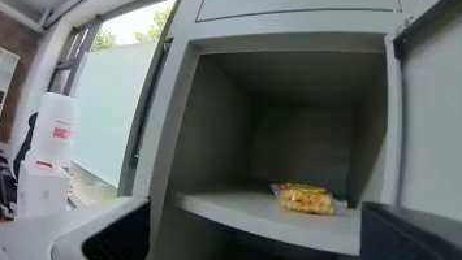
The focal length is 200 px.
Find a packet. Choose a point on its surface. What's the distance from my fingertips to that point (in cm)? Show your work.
Where the fingertips would meet: at (239, 200), depth: about 10.7 cm
Packet: at (306, 198), depth: about 26.1 cm
Ahead = object depth - fingertip depth = 26.1 - 10.7 = 15.4 cm
Right of the fingertips: about 8.4 cm
Down from the fingertips: about 7.5 cm
Distance = sqrt(ahead^2 + right^2 + down^2) = sqrt(15.4^2 + 8.4^2 + 7.5^2) = 19.1 cm
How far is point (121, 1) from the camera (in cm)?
183.7
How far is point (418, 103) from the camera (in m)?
0.134
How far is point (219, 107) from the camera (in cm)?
34.3
